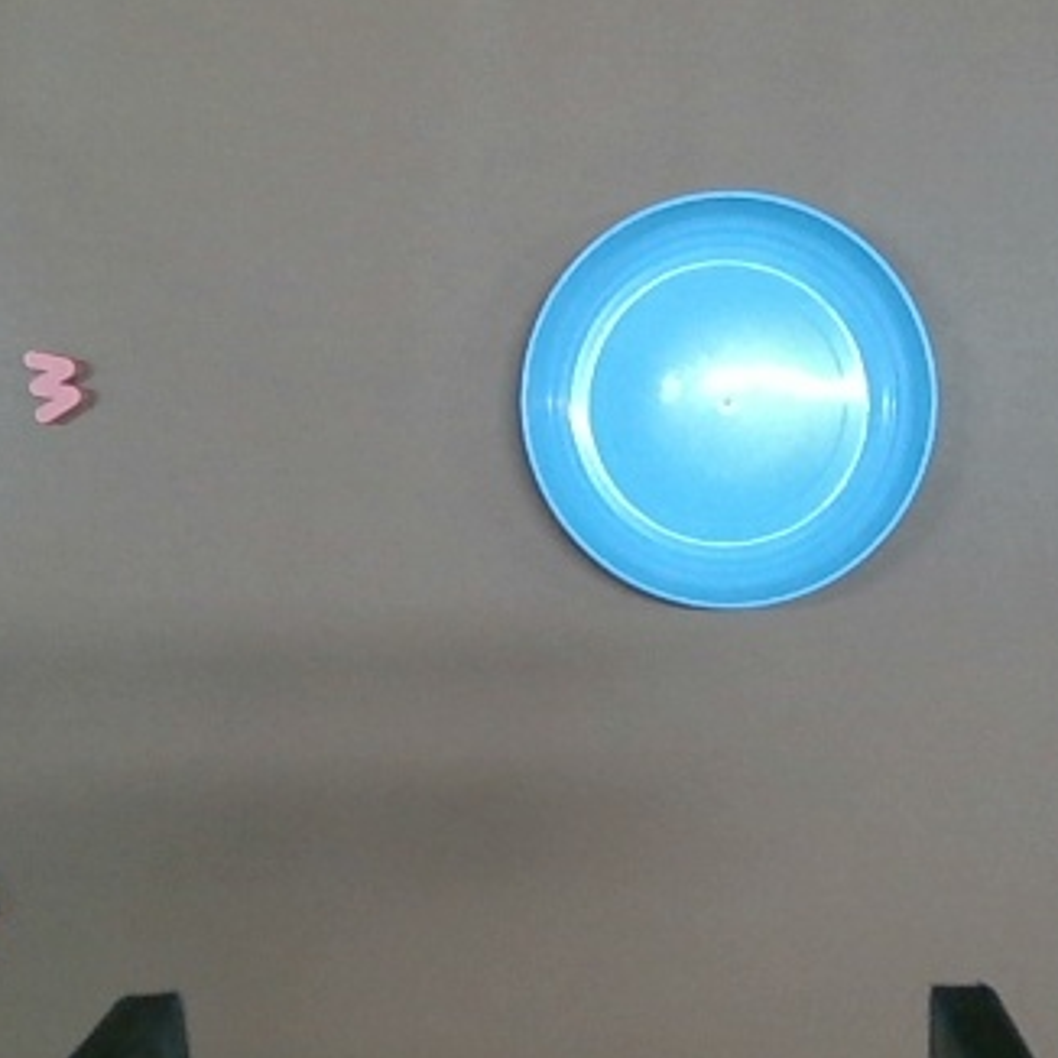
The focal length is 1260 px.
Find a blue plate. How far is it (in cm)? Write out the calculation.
Location: (728, 365)
Opposite edges: (524, 400), (936, 400)
Apparent span = 936 - 524 = 412 px
Actual span ≈ 19.6 cm
Distance from the camera = focal length × actual span / apparent span = 1260 × 19.6 / 412 = 59.9 cm
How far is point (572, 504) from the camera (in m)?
0.605
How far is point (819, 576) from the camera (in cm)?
59.9
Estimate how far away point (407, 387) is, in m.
0.621
